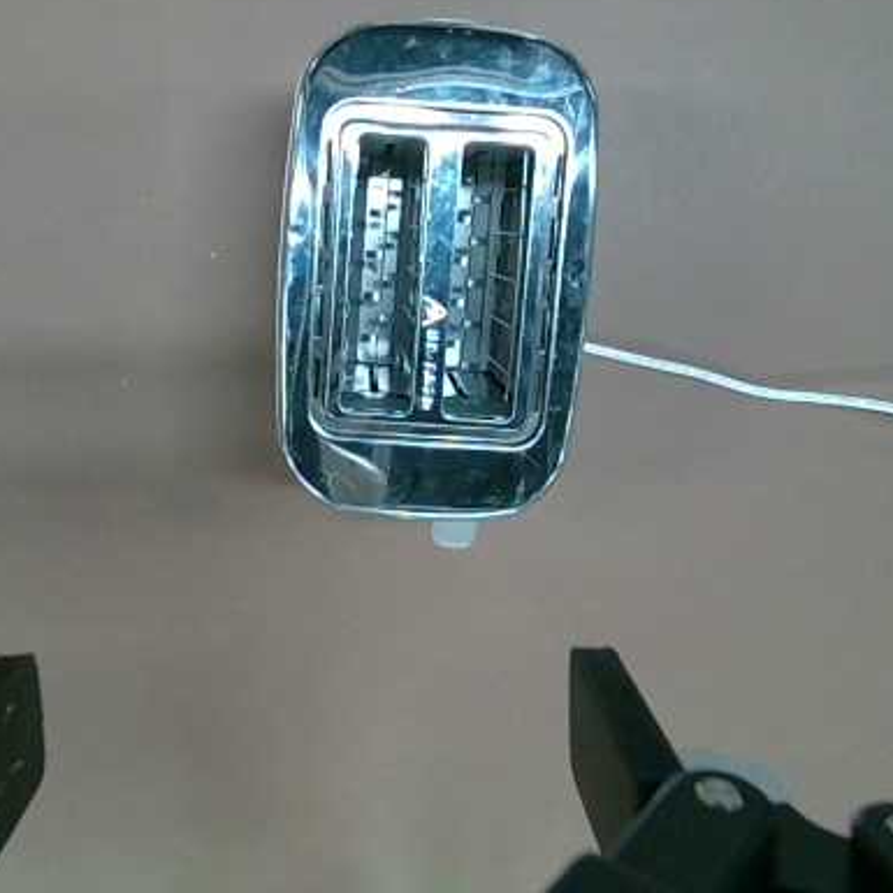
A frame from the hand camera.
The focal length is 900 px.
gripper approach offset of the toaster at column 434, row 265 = 0.292 meters
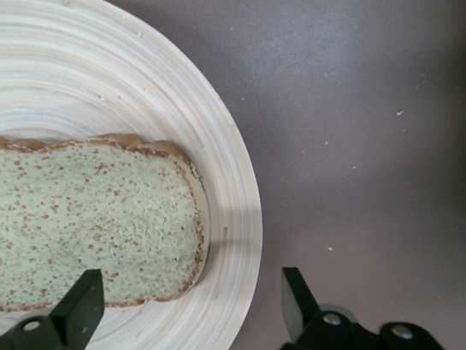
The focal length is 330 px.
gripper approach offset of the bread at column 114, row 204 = 0.041 meters
